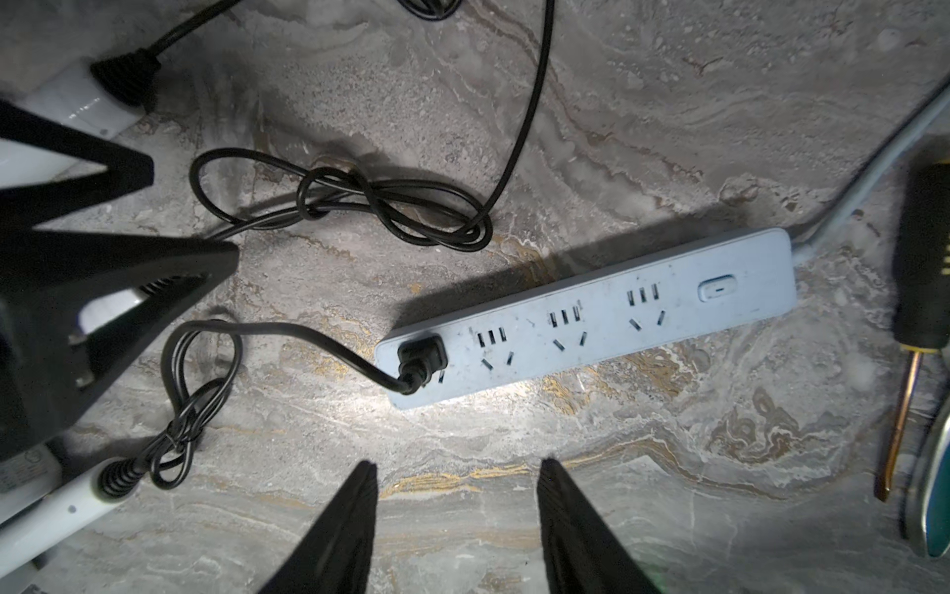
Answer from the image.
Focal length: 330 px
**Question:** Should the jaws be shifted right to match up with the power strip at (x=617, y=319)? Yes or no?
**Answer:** Yes.

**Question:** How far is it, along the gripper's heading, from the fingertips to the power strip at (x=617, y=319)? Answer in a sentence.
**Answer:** Depth-wise, along the approach, the power strip at (x=617, y=319) lies in front of the fingers by 9.6 centimeters.

